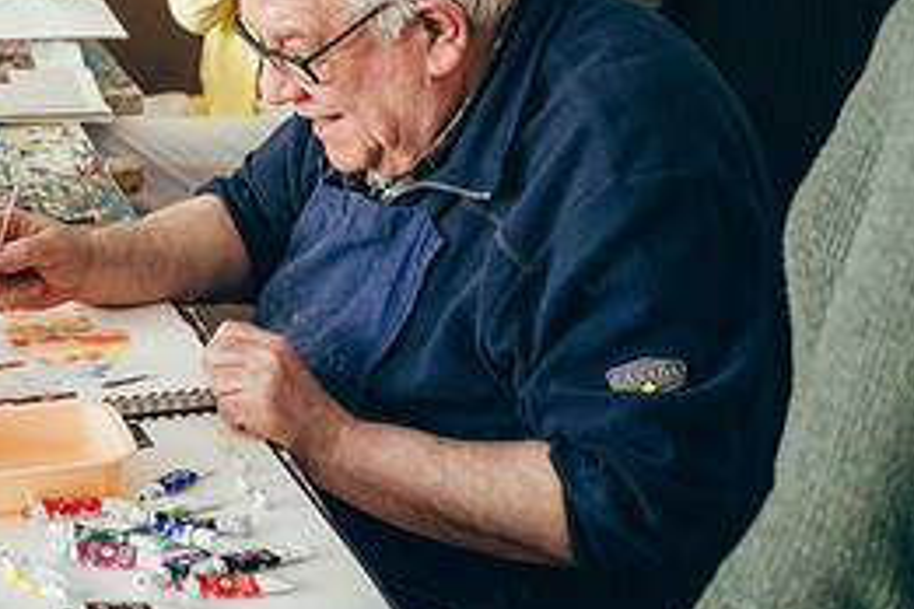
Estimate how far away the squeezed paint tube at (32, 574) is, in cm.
139.8
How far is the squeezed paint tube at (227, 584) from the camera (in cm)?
139.3
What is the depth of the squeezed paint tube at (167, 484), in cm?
155.5
